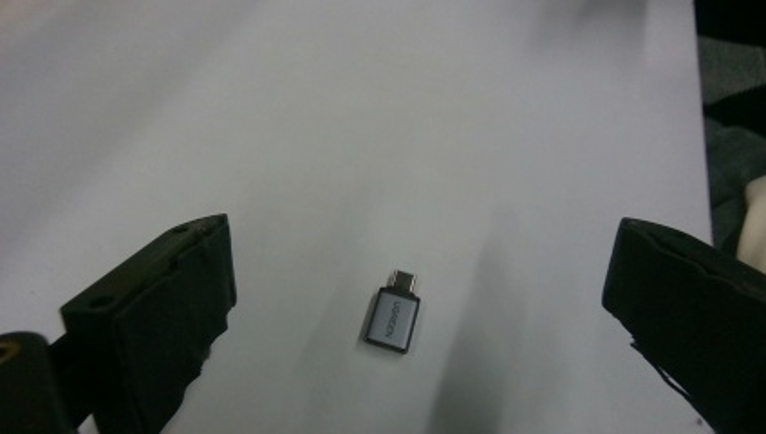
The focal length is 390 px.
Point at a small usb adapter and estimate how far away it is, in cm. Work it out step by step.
Position in the image: (398, 302)
Edges: (374, 304), (415, 316)
Apparent span = √((415 − 374)² + (316 − 304)²) = 43 px
True span ≈ 1.4 cm
Depth = focal length × true span / apparent span = 390 × 1.4 / 43 = 12.7 cm
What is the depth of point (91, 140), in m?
0.161
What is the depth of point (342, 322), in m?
0.132
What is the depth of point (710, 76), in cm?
126.9
